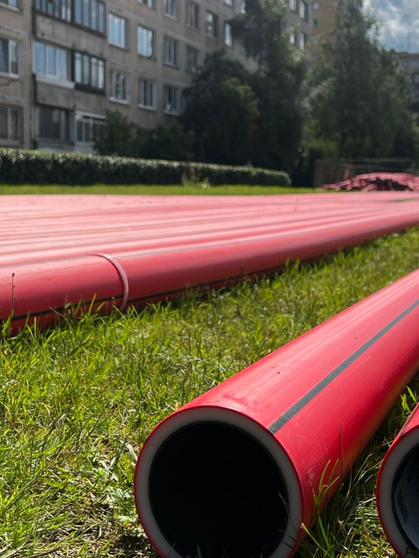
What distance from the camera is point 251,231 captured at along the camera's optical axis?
5.28 m

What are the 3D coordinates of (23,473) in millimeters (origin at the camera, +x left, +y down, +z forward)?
(437, 453, 1779)

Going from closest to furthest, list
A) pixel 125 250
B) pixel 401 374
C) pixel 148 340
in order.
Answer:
pixel 401 374, pixel 148 340, pixel 125 250

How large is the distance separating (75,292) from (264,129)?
38338 millimetres

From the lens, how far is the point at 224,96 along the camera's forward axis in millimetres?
36716

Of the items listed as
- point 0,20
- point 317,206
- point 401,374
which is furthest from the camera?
point 0,20

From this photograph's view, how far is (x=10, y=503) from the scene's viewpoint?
1.65 m

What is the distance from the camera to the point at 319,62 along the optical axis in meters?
46.5

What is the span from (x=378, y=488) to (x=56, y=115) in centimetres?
2983

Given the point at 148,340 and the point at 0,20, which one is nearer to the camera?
the point at 148,340

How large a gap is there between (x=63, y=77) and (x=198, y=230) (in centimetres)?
2639

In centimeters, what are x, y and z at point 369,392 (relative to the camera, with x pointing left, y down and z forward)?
(-38, 27, 180)

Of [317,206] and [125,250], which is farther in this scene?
[317,206]

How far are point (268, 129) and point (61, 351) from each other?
1531 inches

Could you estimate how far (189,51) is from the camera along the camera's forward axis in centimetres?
4038

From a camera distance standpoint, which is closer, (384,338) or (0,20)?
(384,338)

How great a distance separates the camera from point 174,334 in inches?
119

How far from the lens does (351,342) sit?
2.00 meters

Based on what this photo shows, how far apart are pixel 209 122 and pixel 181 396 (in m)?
35.5

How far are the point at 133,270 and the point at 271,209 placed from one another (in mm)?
5466

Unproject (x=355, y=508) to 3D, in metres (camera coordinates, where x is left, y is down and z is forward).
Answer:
(-0.34, 0.53, 1.74)

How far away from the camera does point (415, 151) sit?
53.7 metres

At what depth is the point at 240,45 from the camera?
151ft
